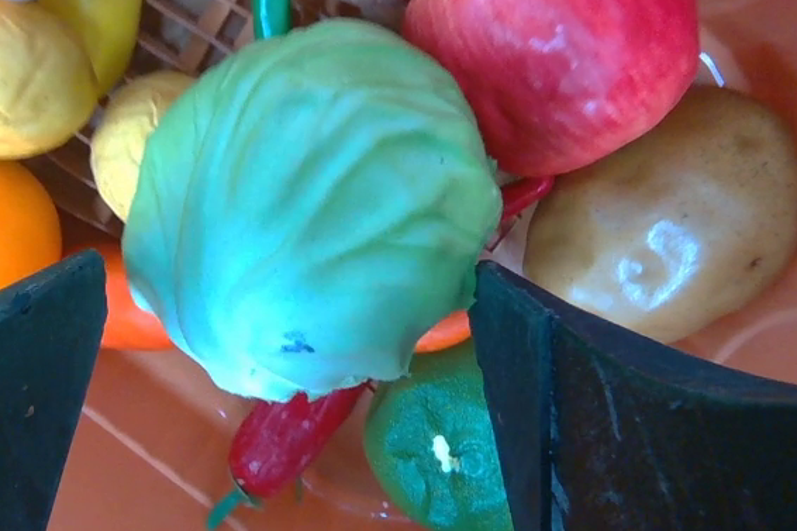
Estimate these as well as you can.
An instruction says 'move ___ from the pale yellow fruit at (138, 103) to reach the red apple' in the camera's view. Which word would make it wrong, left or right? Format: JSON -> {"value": "left"}
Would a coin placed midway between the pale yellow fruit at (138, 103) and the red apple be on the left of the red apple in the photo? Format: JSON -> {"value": "yes"}
